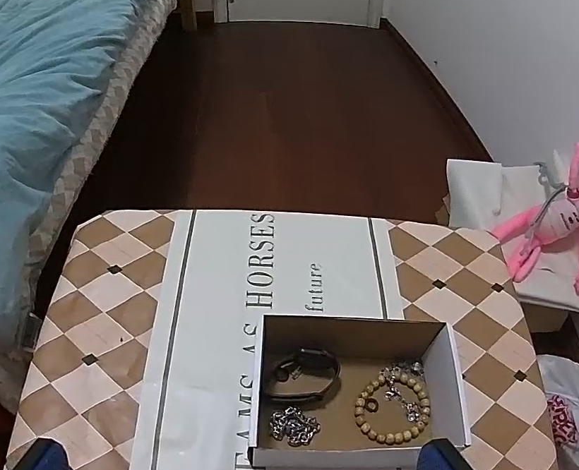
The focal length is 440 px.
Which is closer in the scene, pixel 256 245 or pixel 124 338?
pixel 124 338

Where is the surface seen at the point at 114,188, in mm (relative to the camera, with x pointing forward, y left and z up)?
(1227, 520, 153)

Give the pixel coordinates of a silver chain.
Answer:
(294, 426)

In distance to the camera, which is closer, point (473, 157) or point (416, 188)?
point (416, 188)

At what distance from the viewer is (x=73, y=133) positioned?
0.60m

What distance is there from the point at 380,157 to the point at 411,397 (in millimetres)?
1124

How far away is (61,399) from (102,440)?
64 millimetres

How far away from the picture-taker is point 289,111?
5.149 feet

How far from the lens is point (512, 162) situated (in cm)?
121.8

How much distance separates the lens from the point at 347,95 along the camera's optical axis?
5.565 feet

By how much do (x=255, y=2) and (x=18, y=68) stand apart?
1.88 m

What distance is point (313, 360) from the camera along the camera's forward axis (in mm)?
391

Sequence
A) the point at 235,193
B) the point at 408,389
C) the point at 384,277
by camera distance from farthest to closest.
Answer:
the point at 235,193 → the point at 384,277 → the point at 408,389

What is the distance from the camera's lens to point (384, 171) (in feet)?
4.48

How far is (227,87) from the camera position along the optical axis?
168.5cm

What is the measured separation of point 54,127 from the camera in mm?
542

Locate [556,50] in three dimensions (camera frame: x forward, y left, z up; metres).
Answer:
(0.922, -0.711, 0.523)

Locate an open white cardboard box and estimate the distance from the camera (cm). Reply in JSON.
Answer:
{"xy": [448, 382], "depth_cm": 35.3}

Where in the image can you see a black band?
(303, 375)

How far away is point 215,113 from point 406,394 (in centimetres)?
134.5
